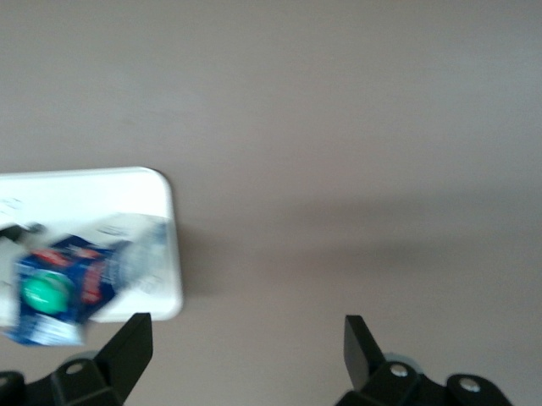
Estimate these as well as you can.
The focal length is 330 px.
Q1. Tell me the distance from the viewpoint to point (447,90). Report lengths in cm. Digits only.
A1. 41.7

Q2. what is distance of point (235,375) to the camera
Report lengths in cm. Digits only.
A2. 48.9

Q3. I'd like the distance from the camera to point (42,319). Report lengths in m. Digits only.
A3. 0.273

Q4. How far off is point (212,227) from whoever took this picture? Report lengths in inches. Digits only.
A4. 17.9

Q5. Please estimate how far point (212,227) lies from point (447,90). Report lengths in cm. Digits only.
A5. 35.9

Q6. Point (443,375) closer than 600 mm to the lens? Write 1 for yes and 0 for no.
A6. 1

